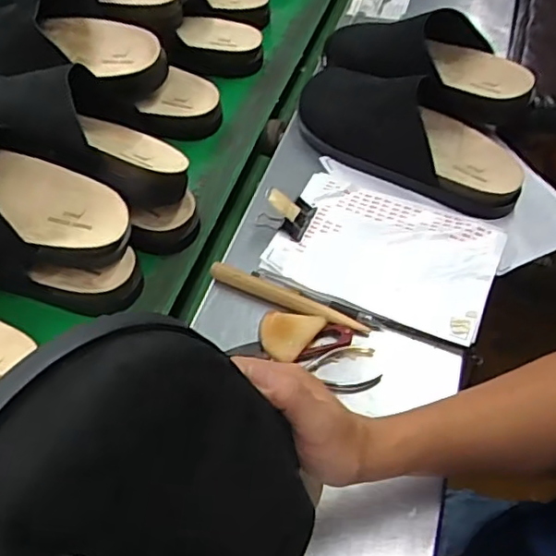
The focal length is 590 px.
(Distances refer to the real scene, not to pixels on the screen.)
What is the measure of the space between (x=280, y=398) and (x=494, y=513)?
1.108 feet

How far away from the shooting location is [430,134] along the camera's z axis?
659 mm

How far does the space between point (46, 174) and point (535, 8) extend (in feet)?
2.28

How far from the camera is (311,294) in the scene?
1.843ft

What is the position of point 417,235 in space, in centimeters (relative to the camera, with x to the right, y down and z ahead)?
(14.4, -4.4, 60.9)

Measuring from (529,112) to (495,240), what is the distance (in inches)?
8.24

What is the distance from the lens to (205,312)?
565mm

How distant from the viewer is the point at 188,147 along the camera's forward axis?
28.79 inches

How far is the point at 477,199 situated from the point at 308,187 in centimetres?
17.7

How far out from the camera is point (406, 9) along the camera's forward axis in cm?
89.6

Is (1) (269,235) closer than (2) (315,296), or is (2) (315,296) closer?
(2) (315,296)

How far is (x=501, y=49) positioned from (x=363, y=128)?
308 mm

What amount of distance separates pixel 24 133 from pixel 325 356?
34.6cm

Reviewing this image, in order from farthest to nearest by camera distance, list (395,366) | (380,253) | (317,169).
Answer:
(317,169)
(380,253)
(395,366)

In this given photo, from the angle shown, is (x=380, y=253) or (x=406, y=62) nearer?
(x=380, y=253)

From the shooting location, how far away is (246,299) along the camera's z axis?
0.57 meters

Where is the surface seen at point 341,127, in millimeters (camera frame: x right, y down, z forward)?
(73, -173, 684)

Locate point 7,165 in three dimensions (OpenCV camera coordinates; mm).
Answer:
(-254, -106, 559)

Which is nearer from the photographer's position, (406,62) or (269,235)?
(269,235)

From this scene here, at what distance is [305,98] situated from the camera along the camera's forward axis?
0.72m

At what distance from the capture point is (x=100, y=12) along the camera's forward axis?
2.362ft

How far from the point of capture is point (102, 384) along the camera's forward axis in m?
0.23

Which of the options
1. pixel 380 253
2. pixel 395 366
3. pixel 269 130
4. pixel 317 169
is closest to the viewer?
pixel 395 366
